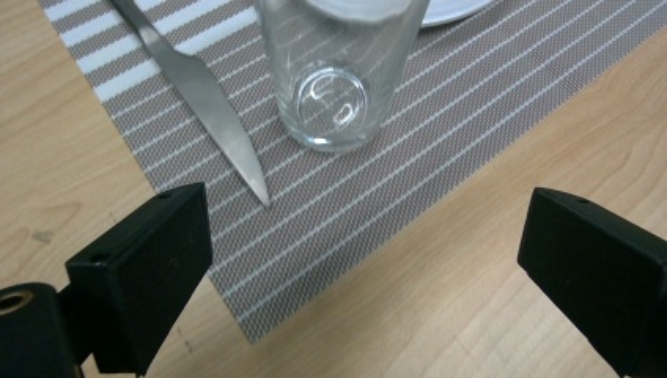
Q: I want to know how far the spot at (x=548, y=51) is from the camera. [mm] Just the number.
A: 207
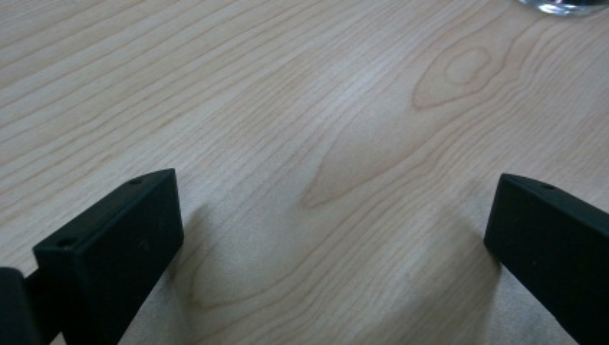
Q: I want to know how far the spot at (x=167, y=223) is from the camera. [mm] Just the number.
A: 77
